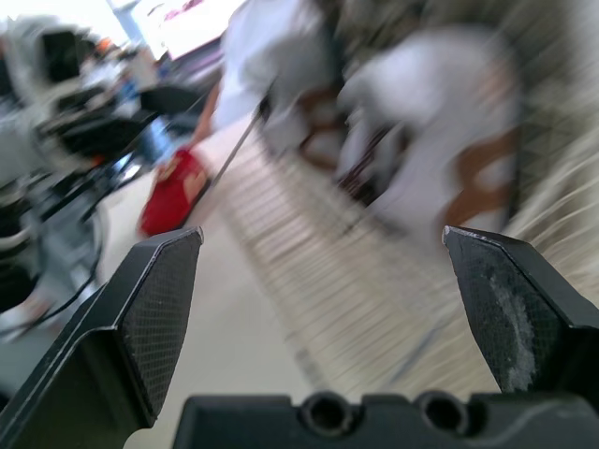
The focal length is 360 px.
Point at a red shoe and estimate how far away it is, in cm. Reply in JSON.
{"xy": [182, 180], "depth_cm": 53.4}
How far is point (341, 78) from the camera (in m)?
0.230
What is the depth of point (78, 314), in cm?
6.2
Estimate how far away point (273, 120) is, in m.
0.237
